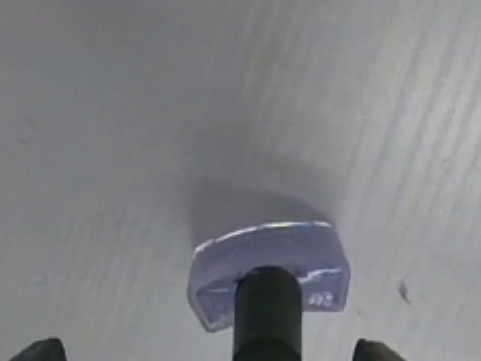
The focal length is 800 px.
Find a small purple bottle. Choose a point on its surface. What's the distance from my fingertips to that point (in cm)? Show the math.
Where the fingertips would meet: pixel (207, 355), depth ~ 14.9 cm
Small purple bottle: pixel (259, 276), depth ~ 18.8 cm
Forward = object depth - fingertip depth = 18.8 - 14.9 = 3.9 cm
Right of the fingertips ~ 1.2 cm
Down from the fingertips ~ -1.4 cm
Total distance = sqrt(forward**2 + right**2 + down**2) = sqrt(3.9**2 + 1.2**2 + (-1.4)**2) = 4.3 cm
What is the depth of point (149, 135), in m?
0.216
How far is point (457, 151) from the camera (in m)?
0.213
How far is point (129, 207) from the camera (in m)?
0.224
